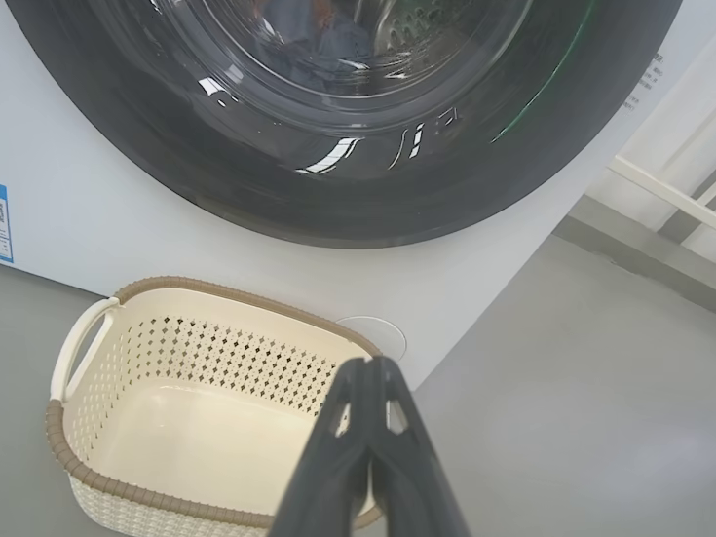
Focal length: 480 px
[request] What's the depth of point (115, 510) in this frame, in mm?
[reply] It's 355 mm away.
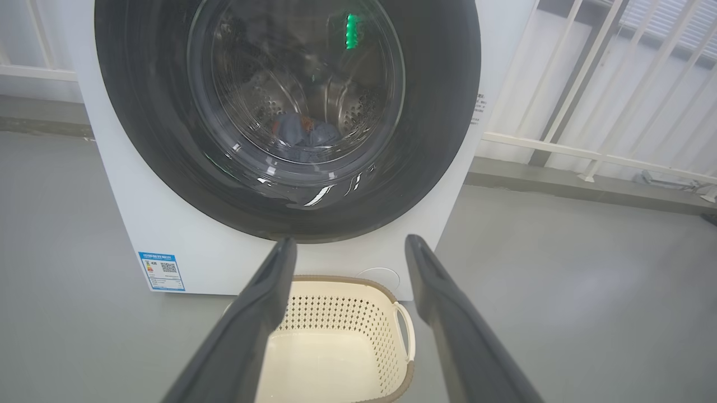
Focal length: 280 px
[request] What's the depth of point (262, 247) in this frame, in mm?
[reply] It's 506 mm away.
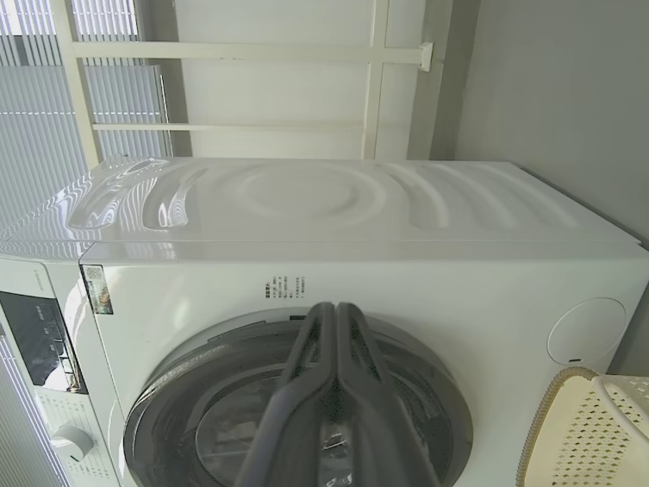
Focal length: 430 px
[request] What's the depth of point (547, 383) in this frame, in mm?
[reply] It's 568 mm away.
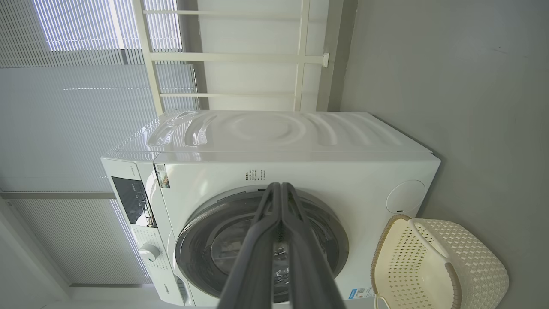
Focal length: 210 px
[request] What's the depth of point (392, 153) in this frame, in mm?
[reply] It's 503 mm away.
